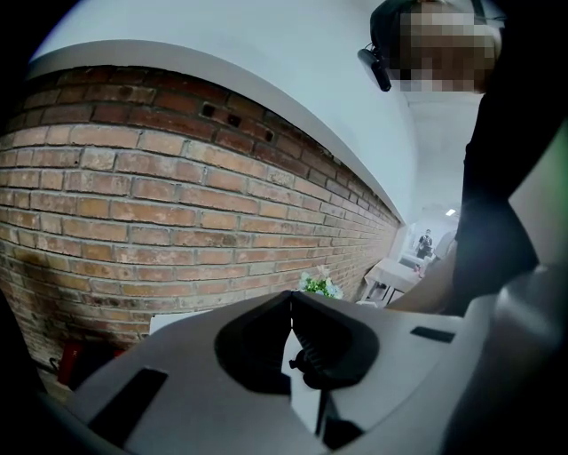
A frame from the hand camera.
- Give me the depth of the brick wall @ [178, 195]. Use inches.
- 11.4 inches
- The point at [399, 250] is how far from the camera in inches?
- 86.7 inches
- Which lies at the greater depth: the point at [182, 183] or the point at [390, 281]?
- the point at [390, 281]
